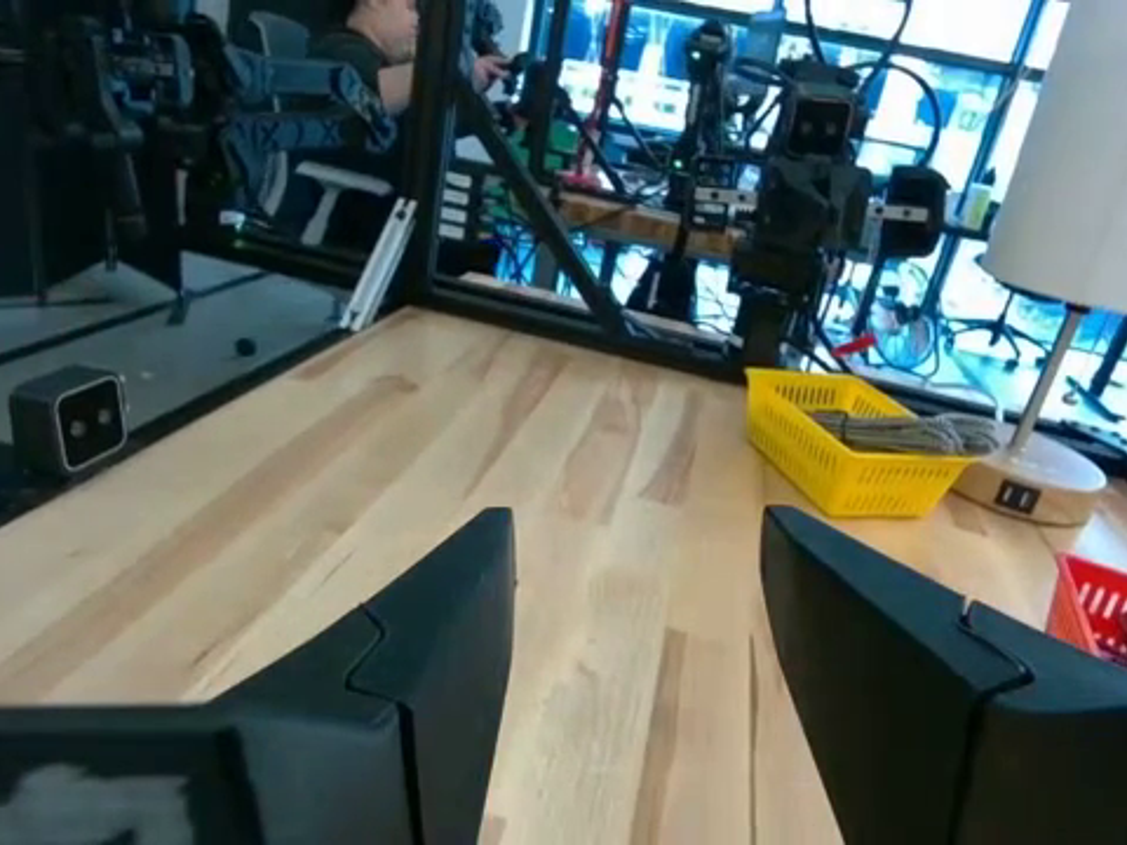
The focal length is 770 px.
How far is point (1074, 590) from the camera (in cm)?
38.2
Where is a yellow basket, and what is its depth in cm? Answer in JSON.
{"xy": [855, 482], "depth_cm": 51.5}
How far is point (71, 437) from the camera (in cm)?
38.6
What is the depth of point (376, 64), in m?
0.778
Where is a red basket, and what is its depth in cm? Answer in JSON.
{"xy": [1095, 595], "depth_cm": 40.1}
